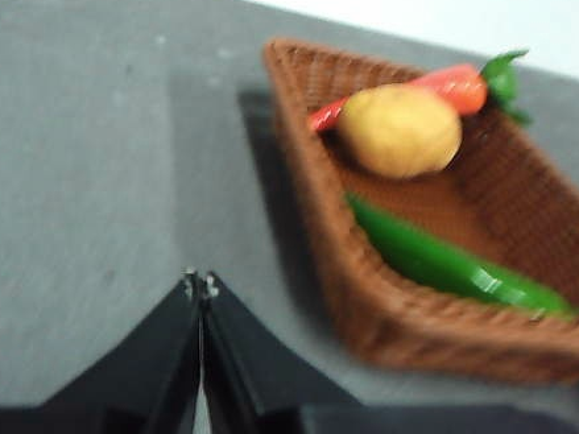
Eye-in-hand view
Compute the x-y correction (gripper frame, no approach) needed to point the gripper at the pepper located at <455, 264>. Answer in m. 0.136 metres right / 0.088 metres down
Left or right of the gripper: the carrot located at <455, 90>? right
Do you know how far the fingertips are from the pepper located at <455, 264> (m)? 0.233 metres
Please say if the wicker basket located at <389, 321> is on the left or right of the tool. right
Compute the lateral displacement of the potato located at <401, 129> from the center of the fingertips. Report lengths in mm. 136 millimetres right
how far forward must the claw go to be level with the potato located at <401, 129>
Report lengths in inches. 10.9 inches
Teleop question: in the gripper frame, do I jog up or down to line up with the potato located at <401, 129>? down
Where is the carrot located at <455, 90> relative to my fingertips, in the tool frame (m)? 0.196 metres right / 0.033 metres down / 0.342 metres forward
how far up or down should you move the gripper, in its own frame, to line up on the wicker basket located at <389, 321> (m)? 0.077 metres down
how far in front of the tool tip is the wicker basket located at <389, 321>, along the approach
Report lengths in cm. 10.1 centimetres
